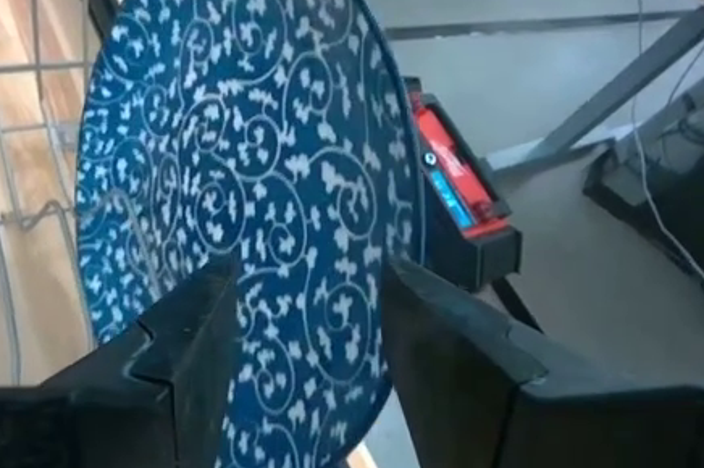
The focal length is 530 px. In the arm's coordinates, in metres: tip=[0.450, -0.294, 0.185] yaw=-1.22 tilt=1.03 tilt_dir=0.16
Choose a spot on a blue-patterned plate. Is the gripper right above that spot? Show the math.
Blue-patterned plate: at (247, 134)
Spot straight below the gripper: (175, 448)
Error right in the picture ≈ -0.008 m (as if seen from straight overhead; perspective puts the point's pixel right of the landing spot)
Error up in the picture ≈ 0.073 m
Picture right, in the arm's axes = (cos(yaw), sin(yaw)) = (cos(-1.22), sin(-1.22)) = (0.344, -0.939)
Picture up, in the arm's axes = (-sin(yaw), cos(yaw)) = (0.939, 0.344)
Move = error right × picture right + error up × picture up = -0.008 × (0.344, -0.939) + 0.073 × (0.939, 0.344) = (0.066, 0.033) m
Target = tip + move = (0.450, -0.294) + (0.066, 0.033) = (0.516, -0.261) m
Distance to move = √(0.066² + 0.033²) = 0.074 m
Lined up (within 0.02 m)? 0.074 ≥ 0.02, so no
